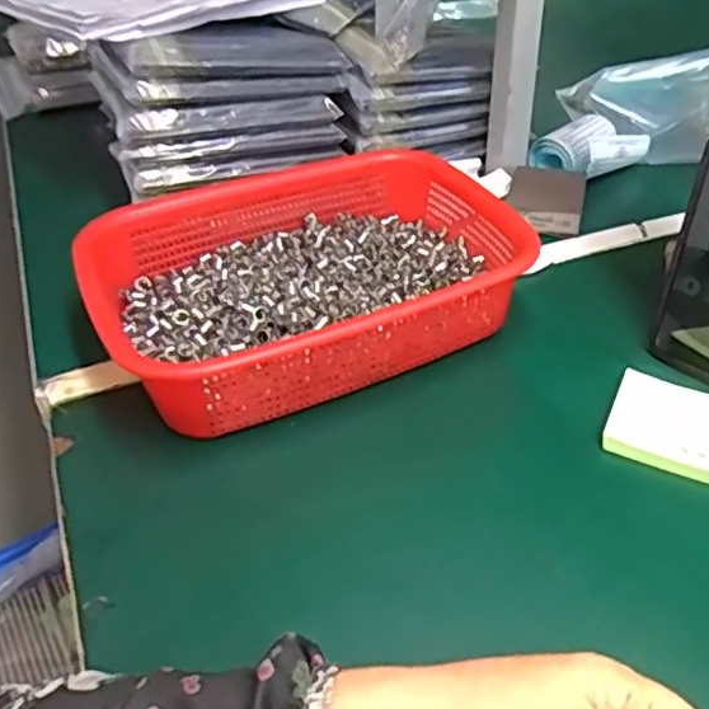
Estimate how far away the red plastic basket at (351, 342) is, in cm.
53.4
